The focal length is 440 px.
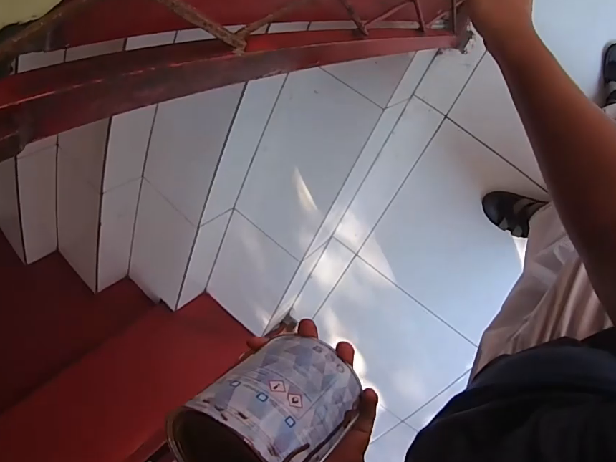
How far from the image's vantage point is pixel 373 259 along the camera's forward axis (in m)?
1.506

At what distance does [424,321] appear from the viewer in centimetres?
149.3

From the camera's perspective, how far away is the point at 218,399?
269 mm

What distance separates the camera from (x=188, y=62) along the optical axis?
32.5cm

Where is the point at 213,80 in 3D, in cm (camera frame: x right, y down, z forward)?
(-8.2, -12.7, 35.6)

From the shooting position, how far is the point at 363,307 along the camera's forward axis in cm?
161.8

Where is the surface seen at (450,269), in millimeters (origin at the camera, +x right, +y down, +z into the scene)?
(449, 127, 1349)

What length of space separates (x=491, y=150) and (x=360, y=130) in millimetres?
363

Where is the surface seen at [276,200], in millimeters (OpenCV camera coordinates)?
(-97, -96, 1382)

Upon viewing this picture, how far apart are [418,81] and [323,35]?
74.5 cm

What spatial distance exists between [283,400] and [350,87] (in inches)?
38.29

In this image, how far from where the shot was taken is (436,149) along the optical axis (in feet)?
4.017

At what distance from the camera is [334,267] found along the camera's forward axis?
1610 mm

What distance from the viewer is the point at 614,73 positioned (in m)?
0.843

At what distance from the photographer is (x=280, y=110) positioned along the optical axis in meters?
1.244

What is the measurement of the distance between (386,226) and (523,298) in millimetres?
743

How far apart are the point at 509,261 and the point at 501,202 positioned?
0.620ft
